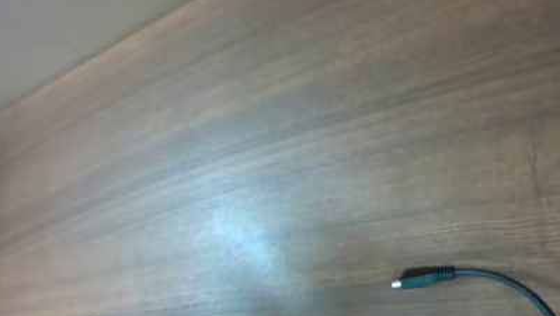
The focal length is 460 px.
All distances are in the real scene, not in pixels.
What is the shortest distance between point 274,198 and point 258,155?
2.11 inches

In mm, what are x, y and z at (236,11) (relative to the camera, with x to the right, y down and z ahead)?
(-50, -174, 560)

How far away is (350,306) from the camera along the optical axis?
38.9 cm

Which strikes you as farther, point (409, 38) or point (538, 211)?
point (409, 38)

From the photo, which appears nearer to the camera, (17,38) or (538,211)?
(538,211)

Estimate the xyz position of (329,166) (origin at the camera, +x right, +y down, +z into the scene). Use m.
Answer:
(0.048, 0.008, 0.435)

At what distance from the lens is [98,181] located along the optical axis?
0.644 meters

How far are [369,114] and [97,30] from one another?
44.5cm

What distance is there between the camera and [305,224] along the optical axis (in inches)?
17.12

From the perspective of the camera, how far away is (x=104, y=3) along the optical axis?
62.2 centimetres

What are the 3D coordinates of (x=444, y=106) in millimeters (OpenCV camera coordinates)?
(141, -44, 381)

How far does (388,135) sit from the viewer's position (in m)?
0.405

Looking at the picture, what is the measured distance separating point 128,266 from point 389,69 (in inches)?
15.31

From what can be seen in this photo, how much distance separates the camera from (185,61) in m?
0.595

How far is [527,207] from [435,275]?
8.6 centimetres

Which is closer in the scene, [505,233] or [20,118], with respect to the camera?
[505,233]

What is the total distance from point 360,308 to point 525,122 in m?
0.204

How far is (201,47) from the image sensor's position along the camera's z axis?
58.3cm

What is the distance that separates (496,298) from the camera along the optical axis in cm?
32.2

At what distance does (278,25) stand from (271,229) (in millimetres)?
226

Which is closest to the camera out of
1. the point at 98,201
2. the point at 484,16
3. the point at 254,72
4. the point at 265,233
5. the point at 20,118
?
the point at 484,16

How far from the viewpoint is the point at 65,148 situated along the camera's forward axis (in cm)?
71.5

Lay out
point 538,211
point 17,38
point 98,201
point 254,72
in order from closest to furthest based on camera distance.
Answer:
point 538,211 → point 254,72 → point 98,201 → point 17,38
